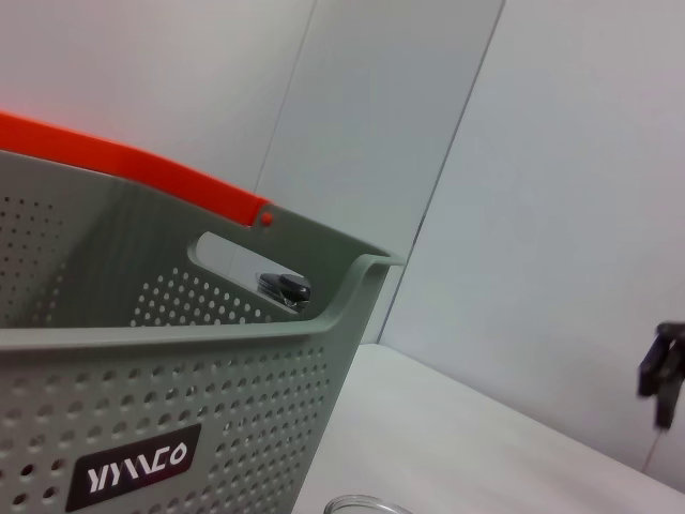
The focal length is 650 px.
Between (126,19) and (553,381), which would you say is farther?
(553,381)

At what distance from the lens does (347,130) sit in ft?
2.41

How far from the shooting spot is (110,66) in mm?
473

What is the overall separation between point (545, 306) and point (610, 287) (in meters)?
0.09

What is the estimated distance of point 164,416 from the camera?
0.24 m

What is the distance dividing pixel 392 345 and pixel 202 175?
57.3 cm

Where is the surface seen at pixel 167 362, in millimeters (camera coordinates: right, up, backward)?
(-60, -36, -235)

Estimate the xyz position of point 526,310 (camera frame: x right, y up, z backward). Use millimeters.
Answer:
(261, -66, -898)

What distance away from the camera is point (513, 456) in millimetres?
714

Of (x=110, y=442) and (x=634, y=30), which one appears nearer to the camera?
(x=110, y=442)

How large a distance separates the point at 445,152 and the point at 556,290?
0.819 feet

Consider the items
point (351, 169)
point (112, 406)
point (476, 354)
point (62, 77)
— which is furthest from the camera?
point (476, 354)

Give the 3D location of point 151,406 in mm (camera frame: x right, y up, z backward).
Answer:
(-67, -52, -237)

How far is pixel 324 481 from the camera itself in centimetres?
51.2

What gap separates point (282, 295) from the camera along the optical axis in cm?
56.2

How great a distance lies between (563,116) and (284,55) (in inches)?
17.29

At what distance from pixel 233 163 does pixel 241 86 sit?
0.231 feet

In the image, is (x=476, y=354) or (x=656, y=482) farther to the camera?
(x=476, y=354)

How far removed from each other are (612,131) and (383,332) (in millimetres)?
422

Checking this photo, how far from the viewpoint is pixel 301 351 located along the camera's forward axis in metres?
0.31

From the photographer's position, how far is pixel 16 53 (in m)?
0.42

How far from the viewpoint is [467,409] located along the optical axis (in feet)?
2.70

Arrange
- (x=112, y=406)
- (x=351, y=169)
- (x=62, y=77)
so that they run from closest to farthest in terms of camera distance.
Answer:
(x=112, y=406), (x=62, y=77), (x=351, y=169)
